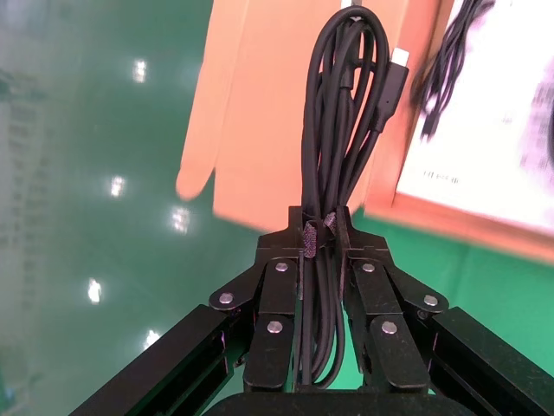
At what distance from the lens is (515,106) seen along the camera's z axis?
0.886ft

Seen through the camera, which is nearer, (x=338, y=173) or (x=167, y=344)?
(x=167, y=344)

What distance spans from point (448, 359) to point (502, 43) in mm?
277

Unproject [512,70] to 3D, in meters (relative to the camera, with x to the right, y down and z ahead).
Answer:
(0.177, -0.103, 0.273)

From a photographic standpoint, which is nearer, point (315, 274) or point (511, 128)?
point (315, 274)

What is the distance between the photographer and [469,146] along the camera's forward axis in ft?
0.949

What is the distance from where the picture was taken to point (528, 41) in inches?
10.52

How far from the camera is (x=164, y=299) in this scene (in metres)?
0.539

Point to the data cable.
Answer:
(346, 130)

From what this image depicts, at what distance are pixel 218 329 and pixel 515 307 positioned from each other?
27.1 centimetres

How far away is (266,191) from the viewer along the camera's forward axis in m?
0.352

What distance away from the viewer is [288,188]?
338 millimetres

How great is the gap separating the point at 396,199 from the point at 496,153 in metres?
0.086

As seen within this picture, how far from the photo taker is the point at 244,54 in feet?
1.230

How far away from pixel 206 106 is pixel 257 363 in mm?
351

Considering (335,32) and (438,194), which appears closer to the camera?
(335,32)

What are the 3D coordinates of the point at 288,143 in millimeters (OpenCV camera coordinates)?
(11, -58, 340)

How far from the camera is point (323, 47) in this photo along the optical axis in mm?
148
